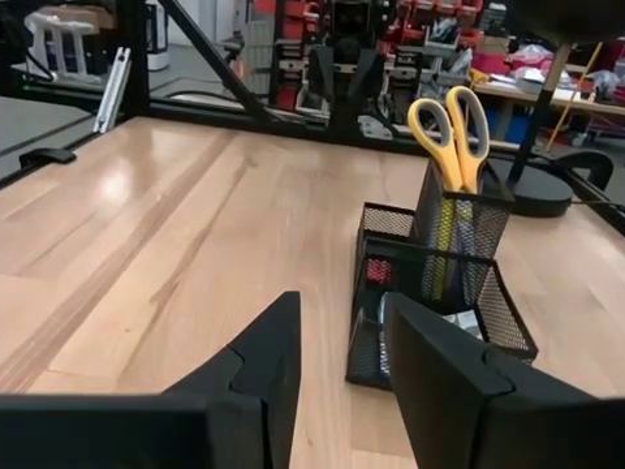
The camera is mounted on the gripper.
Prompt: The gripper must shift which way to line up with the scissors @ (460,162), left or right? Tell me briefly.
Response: Right, that's it.

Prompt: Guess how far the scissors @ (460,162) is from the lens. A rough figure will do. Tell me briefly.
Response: The depth is 32 centimeters.

